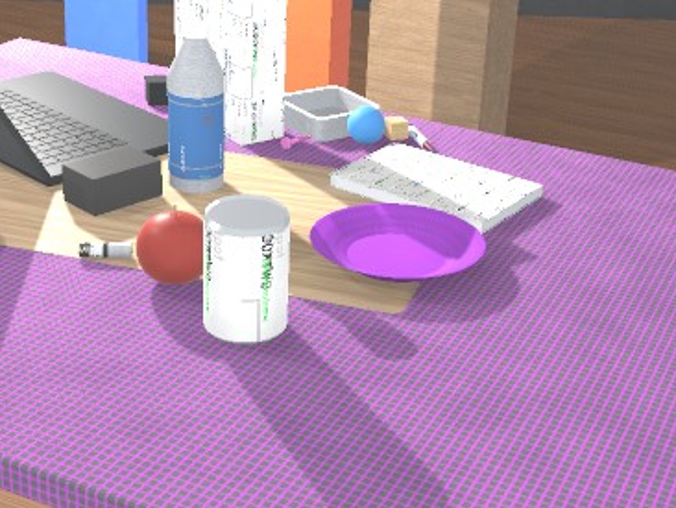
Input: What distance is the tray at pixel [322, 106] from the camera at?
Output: 164cm
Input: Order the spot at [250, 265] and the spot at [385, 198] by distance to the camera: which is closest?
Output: The spot at [250, 265]
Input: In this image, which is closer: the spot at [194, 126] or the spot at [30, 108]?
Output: The spot at [194, 126]
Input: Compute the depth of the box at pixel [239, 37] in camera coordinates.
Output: 146cm
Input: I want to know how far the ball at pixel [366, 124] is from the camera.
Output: 151cm
